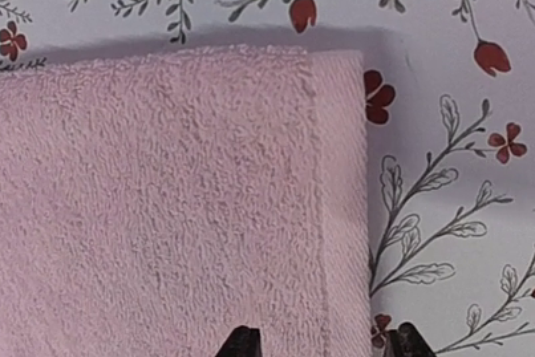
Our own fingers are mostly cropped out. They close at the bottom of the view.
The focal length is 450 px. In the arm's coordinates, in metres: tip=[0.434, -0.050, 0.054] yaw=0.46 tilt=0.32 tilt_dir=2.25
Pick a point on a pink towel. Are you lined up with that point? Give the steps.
Pink towel: at (106, 214)
Going straight down, the gripper lands at: (331, 259)
Error right in the picture ~ -0.077 m
Error up in the picture ~ 0.013 m
Picture right, in the arm's axes = (cos(yaw), sin(yaw)) = (cos(0.46), sin(0.46)) = (0.896, 0.444)
Picture up, in the arm's axes = (-sin(yaw), cos(yaw)) = (-0.444, 0.896)
Move = error right * picture right + error up * picture up = -0.077 * (0.896, 0.444) + 0.013 * (-0.444, 0.896) = (-0.075, -0.023) m
Target = tip + move = (0.434, -0.050) + (-0.075, -0.023) = (0.359, -0.073) m
Distance to move = sqrt((-0.075)**2 + (-0.023)**2) = 0.078 m
Lined up (within 0.02 m)? 0.078 >= 0.02, so no
